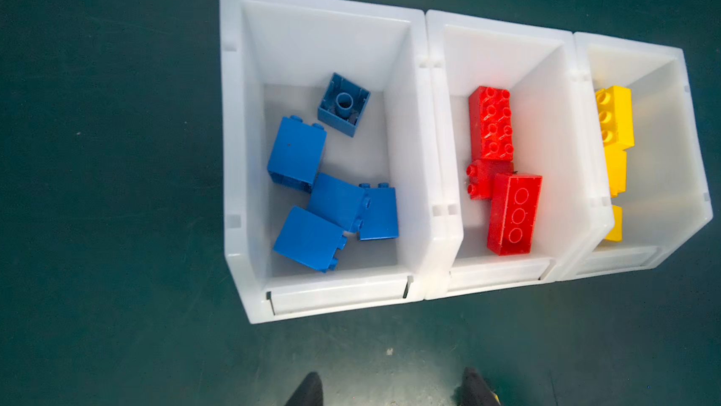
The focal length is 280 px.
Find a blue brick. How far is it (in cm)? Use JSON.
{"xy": [341, 109], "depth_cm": 22.1}
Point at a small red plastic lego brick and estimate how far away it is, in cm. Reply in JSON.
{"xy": [515, 200], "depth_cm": 23.1}
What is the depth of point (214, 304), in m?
0.204
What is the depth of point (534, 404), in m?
0.256
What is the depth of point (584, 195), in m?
0.199
